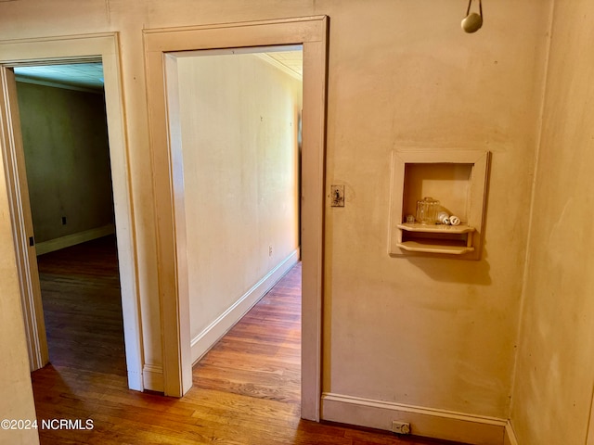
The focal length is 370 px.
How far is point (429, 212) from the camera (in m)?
1.87
